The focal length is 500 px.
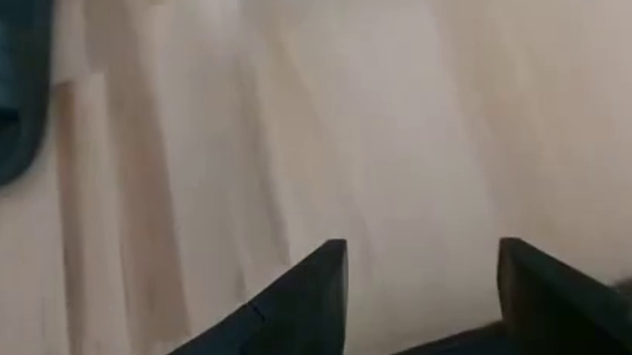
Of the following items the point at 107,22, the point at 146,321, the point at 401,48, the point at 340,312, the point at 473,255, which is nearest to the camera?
the point at 340,312

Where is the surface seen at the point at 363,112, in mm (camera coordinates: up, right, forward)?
(29, 22, 227)

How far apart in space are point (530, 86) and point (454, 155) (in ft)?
0.156

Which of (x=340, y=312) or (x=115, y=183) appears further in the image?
(x=115, y=183)

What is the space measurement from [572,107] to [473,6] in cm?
6.7

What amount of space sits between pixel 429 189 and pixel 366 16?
0.091 metres

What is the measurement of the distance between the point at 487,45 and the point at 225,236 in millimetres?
237

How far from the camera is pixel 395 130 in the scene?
222 millimetres

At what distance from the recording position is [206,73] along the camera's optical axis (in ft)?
1.393

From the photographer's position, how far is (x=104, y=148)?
1.386 ft

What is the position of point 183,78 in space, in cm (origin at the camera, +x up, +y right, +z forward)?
(8.1, -10.6, 42.7)

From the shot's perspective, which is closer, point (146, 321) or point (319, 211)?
point (319, 211)

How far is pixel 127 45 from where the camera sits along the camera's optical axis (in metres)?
0.447

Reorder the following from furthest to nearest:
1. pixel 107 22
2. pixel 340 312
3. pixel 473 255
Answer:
pixel 107 22
pixel 473 255
pixel 340 312

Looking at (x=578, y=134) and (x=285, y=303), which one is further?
(x=578, y=134)

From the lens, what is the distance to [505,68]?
8.63 inches

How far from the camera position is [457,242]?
203 millimetres

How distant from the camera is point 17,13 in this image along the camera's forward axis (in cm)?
43.2

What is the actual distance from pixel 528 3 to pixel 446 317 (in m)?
0.149

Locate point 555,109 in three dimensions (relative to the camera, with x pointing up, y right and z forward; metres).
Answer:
(0.030, 0.105, 0.210)

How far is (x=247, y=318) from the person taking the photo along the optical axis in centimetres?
7.1

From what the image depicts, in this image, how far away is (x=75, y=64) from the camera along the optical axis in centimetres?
45.1

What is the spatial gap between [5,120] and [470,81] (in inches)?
14.05
